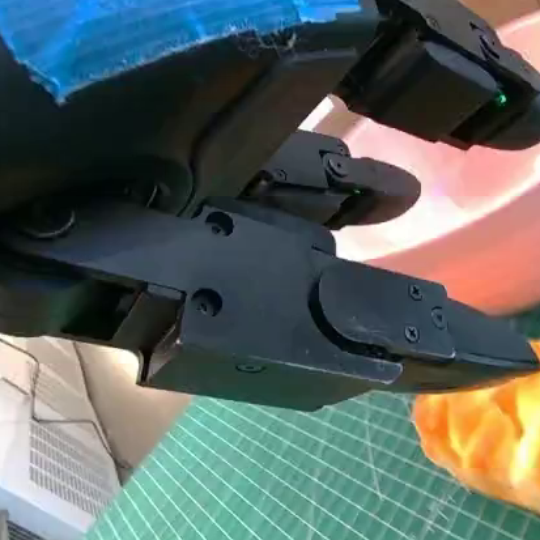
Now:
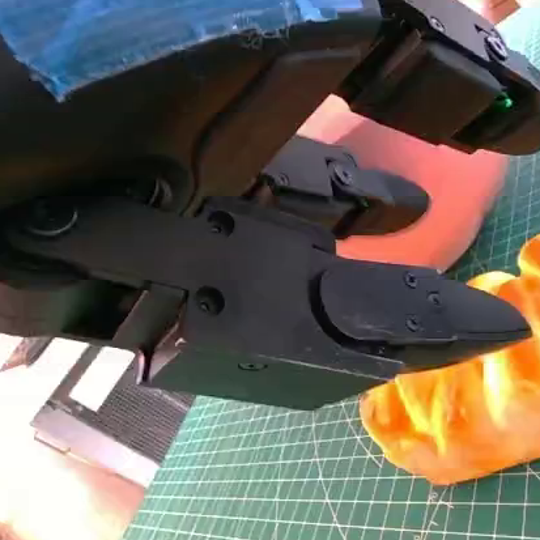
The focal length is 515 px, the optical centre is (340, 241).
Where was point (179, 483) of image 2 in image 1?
hidden
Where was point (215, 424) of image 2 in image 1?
hidden
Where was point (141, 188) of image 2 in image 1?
on the gripper
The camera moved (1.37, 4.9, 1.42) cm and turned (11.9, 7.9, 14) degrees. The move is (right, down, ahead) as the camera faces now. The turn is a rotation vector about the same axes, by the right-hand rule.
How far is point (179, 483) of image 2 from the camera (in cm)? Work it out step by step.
Same point in image 1: hidden, so can't triangulate
Estimated depth: about 32.6 cm
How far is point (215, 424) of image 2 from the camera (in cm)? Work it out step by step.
Same point in image 1: hidden, so can't triangulate
Estimated depth: about 34.5 cm
